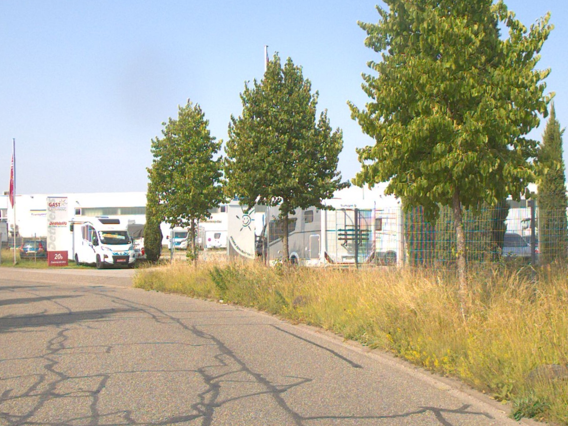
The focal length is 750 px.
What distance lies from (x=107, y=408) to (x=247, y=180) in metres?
10.9

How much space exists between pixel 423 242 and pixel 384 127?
8.88 m

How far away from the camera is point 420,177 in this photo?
34.0 ft

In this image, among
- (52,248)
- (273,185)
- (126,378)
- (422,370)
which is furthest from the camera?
(52,248)

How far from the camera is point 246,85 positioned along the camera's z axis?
1780 cm

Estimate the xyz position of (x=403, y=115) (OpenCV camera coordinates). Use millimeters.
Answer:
(1666, -1299, 10526)

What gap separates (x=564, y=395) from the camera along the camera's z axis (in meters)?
5.83

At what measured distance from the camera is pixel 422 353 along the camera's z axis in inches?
345

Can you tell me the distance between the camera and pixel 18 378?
8057 mm

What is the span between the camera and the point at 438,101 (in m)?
10.1

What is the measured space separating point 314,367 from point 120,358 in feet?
7.84

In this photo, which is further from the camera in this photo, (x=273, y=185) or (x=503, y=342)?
(x=273, y=185)

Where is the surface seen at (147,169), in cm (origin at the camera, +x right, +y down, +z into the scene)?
(-446, -135, 2456)

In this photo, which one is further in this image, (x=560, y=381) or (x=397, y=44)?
(x=397, y=44)

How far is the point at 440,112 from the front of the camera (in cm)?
974

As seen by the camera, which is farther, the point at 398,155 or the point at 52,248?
the point at 52,248

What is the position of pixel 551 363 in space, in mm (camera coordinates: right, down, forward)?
(2422, 1293, 6800)

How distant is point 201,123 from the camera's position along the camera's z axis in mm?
24428

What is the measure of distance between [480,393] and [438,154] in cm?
390

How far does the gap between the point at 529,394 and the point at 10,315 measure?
37.5 ft

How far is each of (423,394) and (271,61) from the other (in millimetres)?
11973

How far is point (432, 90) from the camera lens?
1025 centimetres

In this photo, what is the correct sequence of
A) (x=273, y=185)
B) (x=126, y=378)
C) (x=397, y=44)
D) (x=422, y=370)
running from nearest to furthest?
(x=126, y=378) → (x=422, y=370) → (x=397, y=44) → (x=273, y=185)
